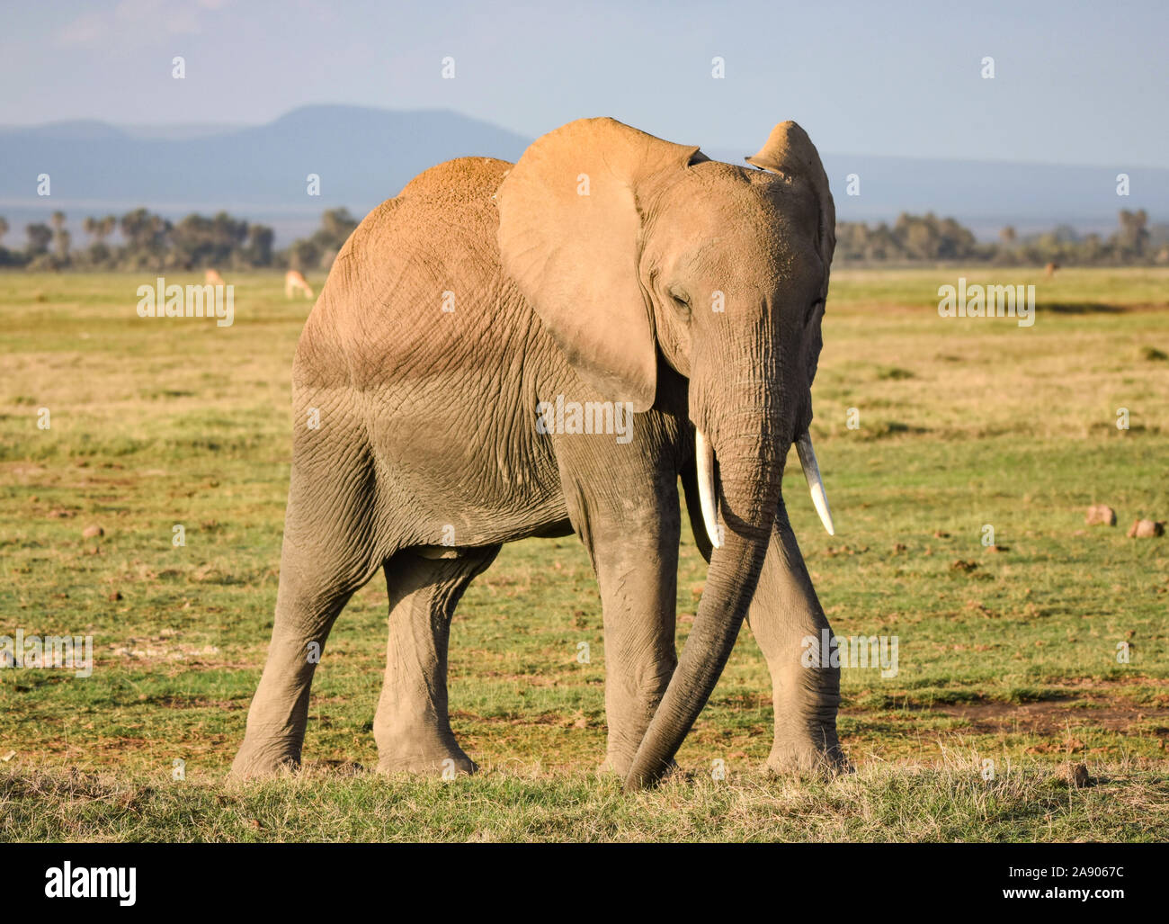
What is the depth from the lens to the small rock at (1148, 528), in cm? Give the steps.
Opposite edges: (1127, 532), (1164, 532)
True size parallel to the image plane ≈ 30.9 cm
Apparent size = 1164 - 1127 = 37 px
Focal length ≈ 1560 px
Depth = focal length · true size / apparent size = 1560 · 30.9 / 37 = 1302.8 cm
